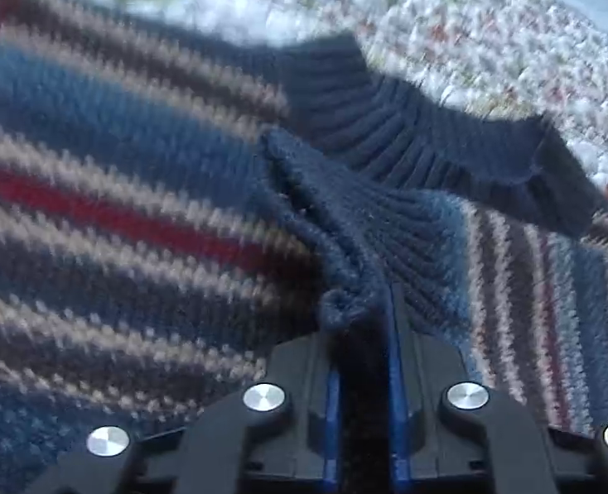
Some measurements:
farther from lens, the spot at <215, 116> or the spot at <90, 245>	the spot at <215, 116>
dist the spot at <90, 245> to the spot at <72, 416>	4.7 cm
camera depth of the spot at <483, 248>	19.6 cm
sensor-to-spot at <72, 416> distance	11.6 cm
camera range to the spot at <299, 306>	15.9 cm
